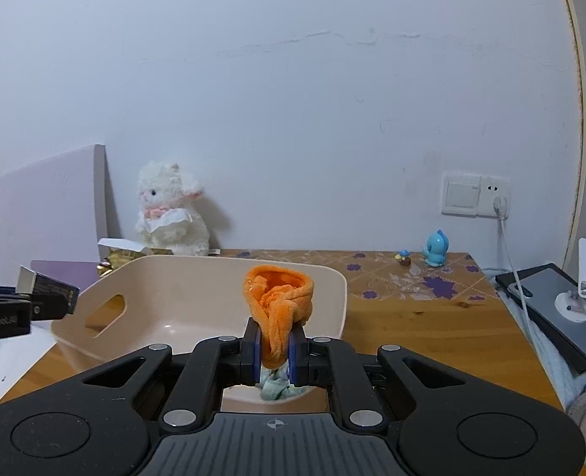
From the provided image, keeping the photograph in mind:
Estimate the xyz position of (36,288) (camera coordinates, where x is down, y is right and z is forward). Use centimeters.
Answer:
(3.3, -18.1, 16.6)

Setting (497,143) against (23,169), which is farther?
(23,169)

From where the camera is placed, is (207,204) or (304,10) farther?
(207,204)

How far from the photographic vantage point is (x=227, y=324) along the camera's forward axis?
0.42 metres

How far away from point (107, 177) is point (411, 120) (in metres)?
0.72

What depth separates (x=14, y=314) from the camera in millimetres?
112

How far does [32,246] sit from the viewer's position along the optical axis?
71.2cm

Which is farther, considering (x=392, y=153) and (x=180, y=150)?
(x=180, y=150)

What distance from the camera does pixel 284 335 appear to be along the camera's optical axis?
0.12 metres

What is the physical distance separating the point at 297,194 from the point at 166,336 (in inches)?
15.16

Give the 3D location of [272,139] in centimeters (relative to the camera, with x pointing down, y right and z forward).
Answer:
(-20.1, -4.1, 62.2)

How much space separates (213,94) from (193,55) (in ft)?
0.35

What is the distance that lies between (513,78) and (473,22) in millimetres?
146

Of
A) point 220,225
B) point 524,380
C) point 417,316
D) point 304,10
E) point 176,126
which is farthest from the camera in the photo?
point 220,225

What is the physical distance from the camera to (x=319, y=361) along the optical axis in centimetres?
9.2

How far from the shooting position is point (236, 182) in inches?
26.16

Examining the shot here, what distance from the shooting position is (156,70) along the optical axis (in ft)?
1.93

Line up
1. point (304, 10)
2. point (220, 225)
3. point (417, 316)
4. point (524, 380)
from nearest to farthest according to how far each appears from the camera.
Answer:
point (524, 380)
point (417, 316)
point (304, 10)
point (220, 225)

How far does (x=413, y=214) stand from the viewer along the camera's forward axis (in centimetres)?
63.4

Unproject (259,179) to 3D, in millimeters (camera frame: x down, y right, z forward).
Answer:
(-125, -70, 655)

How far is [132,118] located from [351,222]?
1.832 ft

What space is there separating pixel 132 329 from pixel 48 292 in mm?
245

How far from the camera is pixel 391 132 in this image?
1.909 ft
